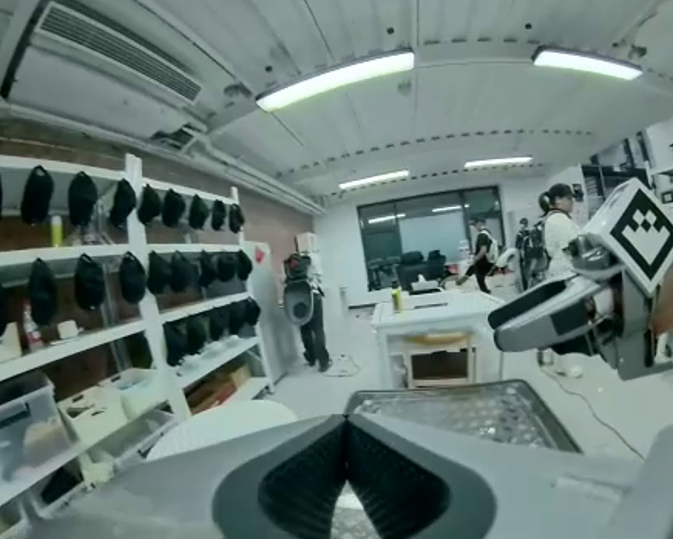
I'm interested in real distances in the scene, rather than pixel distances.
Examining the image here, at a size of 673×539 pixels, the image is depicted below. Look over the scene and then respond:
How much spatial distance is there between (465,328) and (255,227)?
3.082 m

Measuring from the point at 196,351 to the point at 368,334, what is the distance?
102.71 inches

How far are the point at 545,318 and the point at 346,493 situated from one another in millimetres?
519

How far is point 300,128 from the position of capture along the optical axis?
265.5 centimetres

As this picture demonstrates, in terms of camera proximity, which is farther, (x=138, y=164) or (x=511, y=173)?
(x=511, y=173)

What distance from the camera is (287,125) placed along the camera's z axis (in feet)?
8.340

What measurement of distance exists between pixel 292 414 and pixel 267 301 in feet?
5.707

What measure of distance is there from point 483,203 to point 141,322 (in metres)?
5.894

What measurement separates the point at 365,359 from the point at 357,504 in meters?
2.341

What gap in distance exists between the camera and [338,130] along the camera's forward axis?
282.6cm

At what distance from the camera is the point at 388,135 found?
3.053m

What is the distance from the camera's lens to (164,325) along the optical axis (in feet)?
3.802

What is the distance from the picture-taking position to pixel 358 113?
251.2 cm

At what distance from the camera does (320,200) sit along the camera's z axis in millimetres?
5258

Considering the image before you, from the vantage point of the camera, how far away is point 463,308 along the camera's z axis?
121.3 centimetres

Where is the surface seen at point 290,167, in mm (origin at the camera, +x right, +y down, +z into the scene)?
(-733, -1669, 3660)

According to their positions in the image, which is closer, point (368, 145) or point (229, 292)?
point (229, 292)

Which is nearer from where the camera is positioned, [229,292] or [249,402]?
[249,402]

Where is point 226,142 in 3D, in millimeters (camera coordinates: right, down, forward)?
(-1332, -1574, 2569)

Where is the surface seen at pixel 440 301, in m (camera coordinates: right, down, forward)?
(0.638, 0.189, 1.340)

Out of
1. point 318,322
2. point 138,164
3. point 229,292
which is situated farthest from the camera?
point 318,322

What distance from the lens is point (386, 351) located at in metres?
1.223

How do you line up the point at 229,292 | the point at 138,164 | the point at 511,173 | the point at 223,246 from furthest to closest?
the point at 511,173 → the point at 229,292 → the point at 223,246 → the point at 138,164
